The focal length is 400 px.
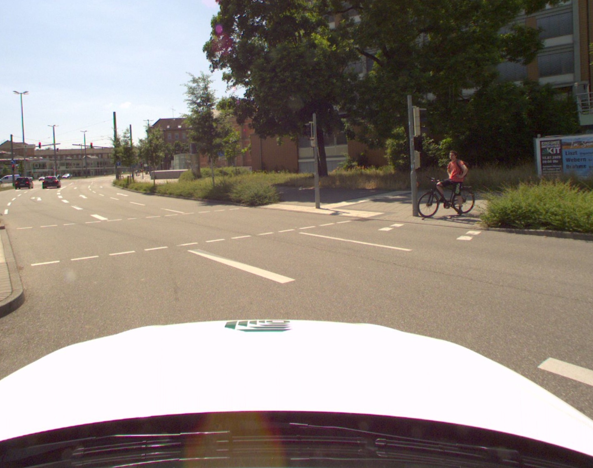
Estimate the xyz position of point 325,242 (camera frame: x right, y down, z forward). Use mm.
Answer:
(530, 144, 8549)

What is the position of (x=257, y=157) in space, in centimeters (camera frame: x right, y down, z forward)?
(-455, -849, 4407)

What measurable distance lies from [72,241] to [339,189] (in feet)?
49.1

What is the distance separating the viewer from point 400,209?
44.5ft

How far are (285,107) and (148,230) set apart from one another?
576 inches

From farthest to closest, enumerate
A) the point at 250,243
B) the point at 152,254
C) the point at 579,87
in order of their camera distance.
the point at 579,87 > the point at 250,243 > the point at 152,254

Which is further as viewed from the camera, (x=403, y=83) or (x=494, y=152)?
(x=494, y=152)

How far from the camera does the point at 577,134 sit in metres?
19.4

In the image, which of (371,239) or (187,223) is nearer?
(371,239)

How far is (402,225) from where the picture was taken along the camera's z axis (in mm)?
10713

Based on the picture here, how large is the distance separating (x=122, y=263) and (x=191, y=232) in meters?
3.37

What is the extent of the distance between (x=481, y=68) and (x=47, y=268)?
63.1ft

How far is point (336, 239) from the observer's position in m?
8.97

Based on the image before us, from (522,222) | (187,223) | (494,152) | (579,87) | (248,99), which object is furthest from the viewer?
(248,99)

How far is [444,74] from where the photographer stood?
63.9 feet

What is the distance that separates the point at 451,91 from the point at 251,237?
14.8 metres

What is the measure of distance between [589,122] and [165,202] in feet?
63.4

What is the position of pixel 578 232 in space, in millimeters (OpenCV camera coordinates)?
(5441, -101, 8610)

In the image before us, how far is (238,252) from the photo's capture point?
25.1 feet

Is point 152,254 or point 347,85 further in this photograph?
point 347,85

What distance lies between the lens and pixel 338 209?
14425mm

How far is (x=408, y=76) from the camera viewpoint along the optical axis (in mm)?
20111

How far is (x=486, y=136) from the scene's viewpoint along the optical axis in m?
25.4
